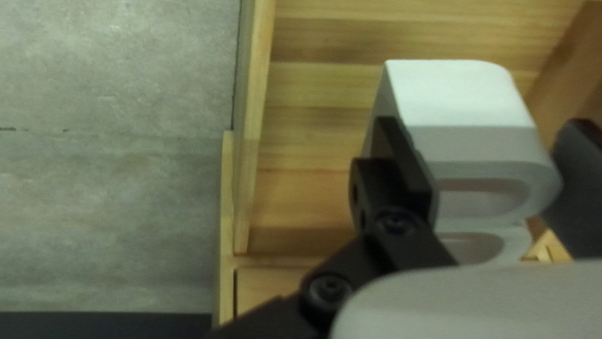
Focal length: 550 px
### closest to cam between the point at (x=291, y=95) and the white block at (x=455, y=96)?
Should be the white block at (x=455, y=96).

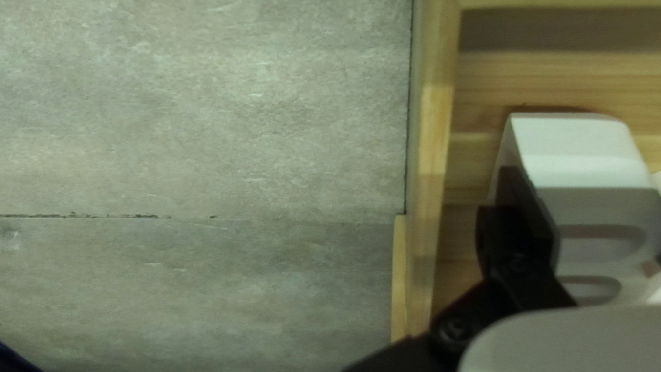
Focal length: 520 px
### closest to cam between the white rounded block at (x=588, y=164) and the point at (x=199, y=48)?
Should be the white rounded block at (x=588, y=164).

